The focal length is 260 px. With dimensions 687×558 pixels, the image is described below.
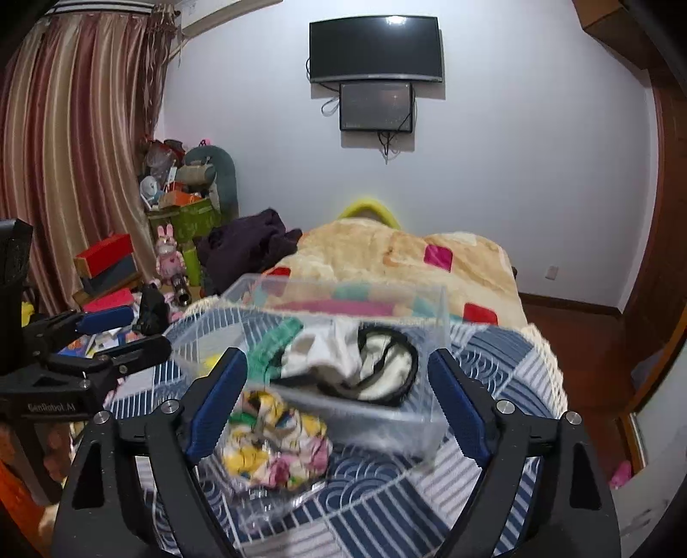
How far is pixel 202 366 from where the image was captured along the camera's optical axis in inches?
8.04

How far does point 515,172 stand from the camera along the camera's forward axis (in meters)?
1.151

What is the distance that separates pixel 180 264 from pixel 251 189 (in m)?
0.886

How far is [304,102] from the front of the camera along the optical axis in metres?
1.302

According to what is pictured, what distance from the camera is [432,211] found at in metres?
1.427

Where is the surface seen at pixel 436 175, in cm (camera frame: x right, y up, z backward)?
(55.7, 61.0, -132.2)

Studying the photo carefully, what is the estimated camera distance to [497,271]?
0.680 metres

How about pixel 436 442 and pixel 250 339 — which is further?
pixel 250 339

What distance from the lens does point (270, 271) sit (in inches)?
28.81

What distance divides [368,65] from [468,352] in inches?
57.73

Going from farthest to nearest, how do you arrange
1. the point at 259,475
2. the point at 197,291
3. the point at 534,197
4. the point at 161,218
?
the point at 161,218, the point at 534,197, the point at 197,291, the point at 259,475

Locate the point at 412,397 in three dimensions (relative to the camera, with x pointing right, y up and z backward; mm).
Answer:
(73, -107, -230)

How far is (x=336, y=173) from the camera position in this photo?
1.477 m

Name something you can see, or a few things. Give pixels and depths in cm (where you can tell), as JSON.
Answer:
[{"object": "white cloth", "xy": [331, 356], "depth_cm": 20.4}, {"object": "green knit cloth", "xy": [275, 344], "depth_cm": 25.7}, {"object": "clear plastic bin", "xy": [387, 425]}, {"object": "floral cloth", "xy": [275, 442], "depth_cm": 16.8}]

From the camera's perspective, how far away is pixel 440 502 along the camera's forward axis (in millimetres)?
142

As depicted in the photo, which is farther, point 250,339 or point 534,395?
point 250,339

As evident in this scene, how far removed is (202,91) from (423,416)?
2.192m

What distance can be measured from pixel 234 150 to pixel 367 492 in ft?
6.248
